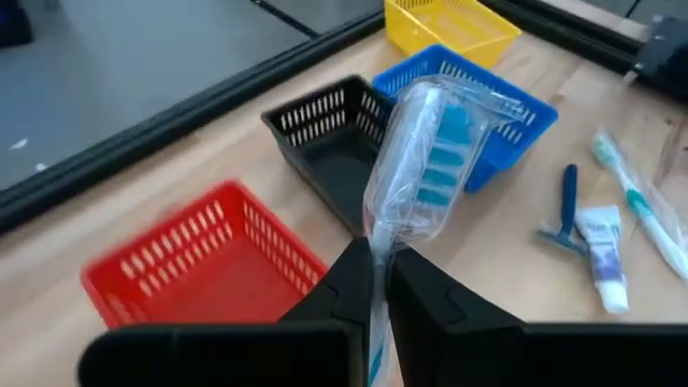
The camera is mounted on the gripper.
Determine the displacement, expressed in the gripper frame, that brings the fingertips to the blue bin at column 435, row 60. -> Right 0.090 metres, then up 0.066 metres, then forward 0.327 metres
